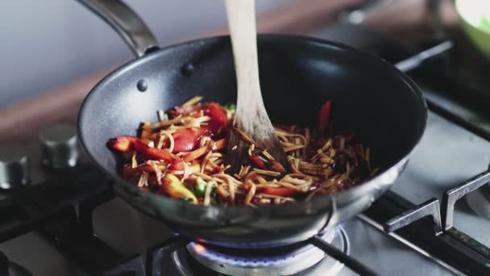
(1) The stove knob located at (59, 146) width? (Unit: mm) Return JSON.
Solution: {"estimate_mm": 39}
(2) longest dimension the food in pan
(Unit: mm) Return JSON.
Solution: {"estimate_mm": 220}
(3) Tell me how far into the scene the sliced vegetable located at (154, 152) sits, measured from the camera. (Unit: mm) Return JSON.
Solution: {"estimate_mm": 801}
